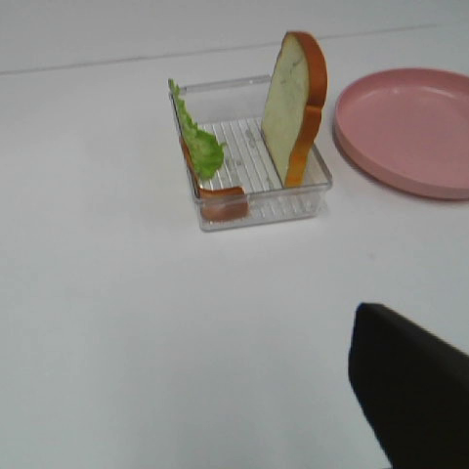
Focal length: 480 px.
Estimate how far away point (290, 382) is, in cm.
38.1
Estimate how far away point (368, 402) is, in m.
0.11
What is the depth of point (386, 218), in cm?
49.0
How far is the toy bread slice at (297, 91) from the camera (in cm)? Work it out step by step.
Physical span ~ 14.1 cm
Edges: (279, 173), (310, 35)
Span in the image = sqrt((310 - 279)**2 + (173 - 35)**2) = 141 px
Distance = focal length * physical span / span in the image = 480 * 14.1 / 141 = 48.0 cm
